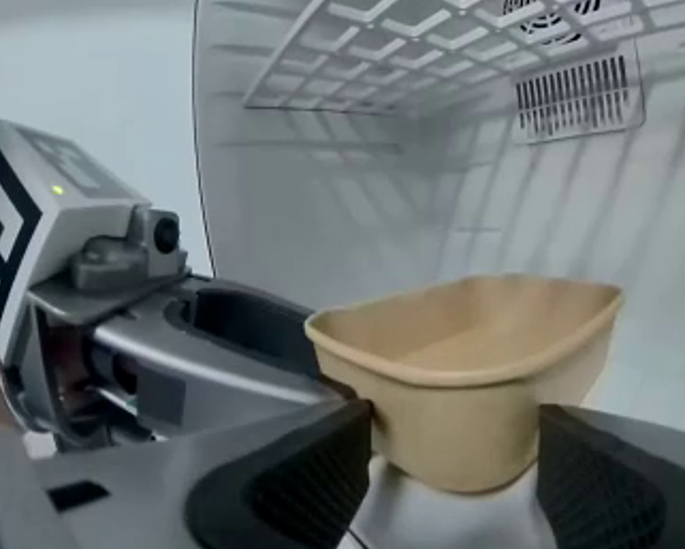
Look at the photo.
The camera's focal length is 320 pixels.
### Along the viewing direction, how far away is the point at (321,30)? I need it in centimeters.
approx. 26.5 cm

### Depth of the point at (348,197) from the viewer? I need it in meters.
approx. 0.302 m

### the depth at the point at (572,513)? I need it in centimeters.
approx. 5.8 cm

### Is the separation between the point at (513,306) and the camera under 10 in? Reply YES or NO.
YES

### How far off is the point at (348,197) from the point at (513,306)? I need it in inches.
approx. 7.4 in

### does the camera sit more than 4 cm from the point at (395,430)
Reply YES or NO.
YES

